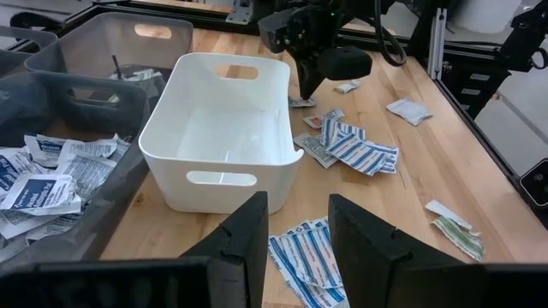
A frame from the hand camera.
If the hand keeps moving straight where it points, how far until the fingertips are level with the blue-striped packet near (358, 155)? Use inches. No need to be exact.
9 inches
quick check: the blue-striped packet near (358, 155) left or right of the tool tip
right
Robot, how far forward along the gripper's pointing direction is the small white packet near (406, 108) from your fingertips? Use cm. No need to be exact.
37 centimeters
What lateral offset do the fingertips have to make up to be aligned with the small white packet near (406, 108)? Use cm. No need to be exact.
right 21 centimeters
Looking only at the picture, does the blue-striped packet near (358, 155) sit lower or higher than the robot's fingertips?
higher
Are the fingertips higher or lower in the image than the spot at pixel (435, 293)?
higher
